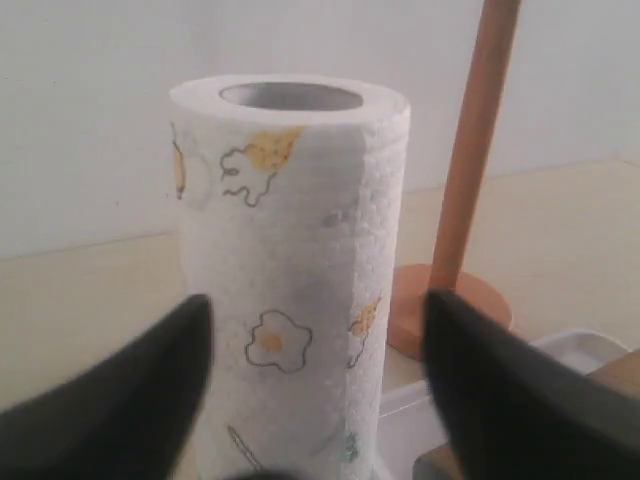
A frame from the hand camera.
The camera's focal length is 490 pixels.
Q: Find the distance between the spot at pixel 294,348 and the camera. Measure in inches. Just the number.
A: 6.4
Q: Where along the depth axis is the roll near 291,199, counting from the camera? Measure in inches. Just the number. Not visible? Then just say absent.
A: 5.6
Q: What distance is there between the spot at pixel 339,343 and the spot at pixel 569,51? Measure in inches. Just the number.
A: 28.5
